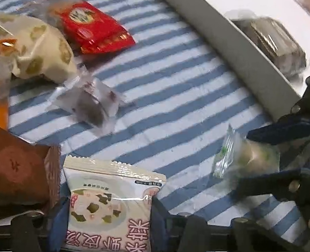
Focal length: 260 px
Q1. Estimate depth: the blue-striped cloth near (179, 84). I need it in m. Answer in JSON.
A1. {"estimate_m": 0.234}

Q2. Estimate depth: the cream pouch near (40, 53). I need it in m. Answer in JSON.
A2. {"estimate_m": 0.184}

Q3. So is the dark foil-wrapped cake near (273, 42) further from the camera than 0.16 m, would you say? Answer in JSON.
A3. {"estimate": true}

